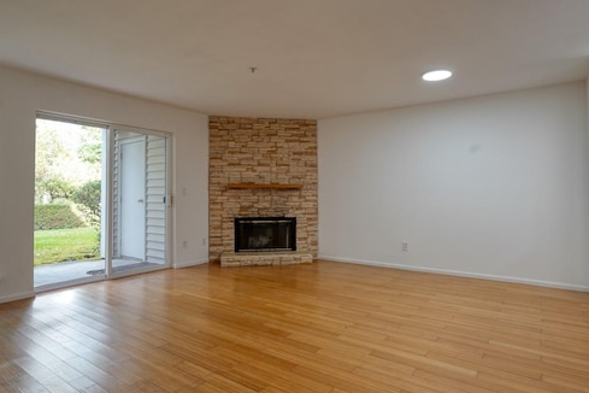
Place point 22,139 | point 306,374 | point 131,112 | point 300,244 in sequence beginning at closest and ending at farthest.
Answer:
point 306,374 → point 22,139 → point 131,112 → point 300,244

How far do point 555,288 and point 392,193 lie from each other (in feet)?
7.41

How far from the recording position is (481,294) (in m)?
3.76

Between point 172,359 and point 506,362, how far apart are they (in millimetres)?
2229

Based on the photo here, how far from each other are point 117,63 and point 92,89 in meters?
1.16

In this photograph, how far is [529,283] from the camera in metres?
4.14

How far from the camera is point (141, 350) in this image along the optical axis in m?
2.49

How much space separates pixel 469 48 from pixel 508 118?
179 centimetres

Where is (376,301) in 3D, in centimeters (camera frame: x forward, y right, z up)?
(353, 84, -108)

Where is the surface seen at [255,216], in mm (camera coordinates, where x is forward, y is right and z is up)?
(5751, -652, -323)

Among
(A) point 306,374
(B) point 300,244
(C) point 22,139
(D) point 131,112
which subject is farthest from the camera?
(B) point 300,244

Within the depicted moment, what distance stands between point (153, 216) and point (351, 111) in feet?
11.2

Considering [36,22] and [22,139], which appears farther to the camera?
[22,139]

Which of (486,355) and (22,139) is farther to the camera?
(22,139)

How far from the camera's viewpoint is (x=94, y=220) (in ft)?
14.5

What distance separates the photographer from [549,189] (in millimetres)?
4011

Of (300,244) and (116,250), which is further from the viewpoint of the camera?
(300,244)

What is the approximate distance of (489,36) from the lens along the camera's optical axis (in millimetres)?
2694

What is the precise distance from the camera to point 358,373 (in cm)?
214

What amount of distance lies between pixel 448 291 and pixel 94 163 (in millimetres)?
4641

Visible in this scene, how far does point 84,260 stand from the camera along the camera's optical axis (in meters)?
4.61

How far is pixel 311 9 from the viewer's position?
226 cm

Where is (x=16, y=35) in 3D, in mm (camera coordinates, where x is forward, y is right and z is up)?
(2699, -2250, 1306)
